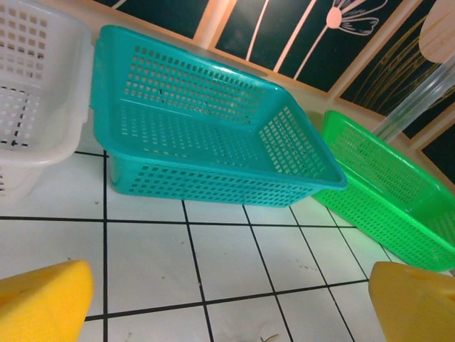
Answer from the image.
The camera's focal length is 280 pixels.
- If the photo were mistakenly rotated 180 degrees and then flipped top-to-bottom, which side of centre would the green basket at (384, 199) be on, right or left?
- left
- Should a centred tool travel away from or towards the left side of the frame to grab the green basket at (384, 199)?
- away from
